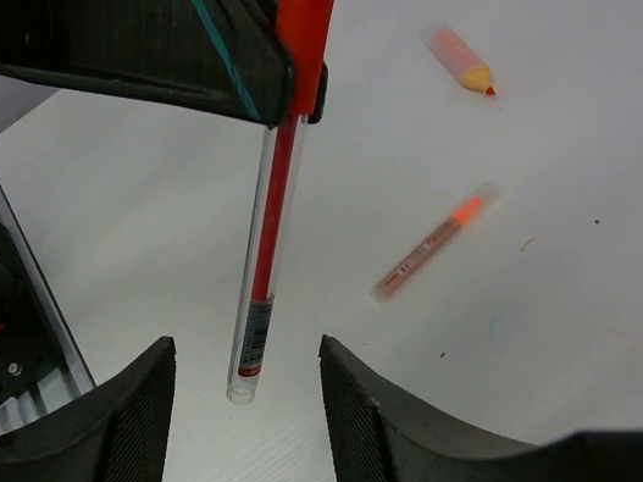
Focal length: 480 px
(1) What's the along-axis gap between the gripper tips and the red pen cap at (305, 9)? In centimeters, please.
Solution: 1.7 centimeters
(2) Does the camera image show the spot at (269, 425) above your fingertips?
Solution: no
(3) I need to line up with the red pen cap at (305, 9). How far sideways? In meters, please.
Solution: 0.012 meters right
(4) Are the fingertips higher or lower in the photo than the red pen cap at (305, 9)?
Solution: lower
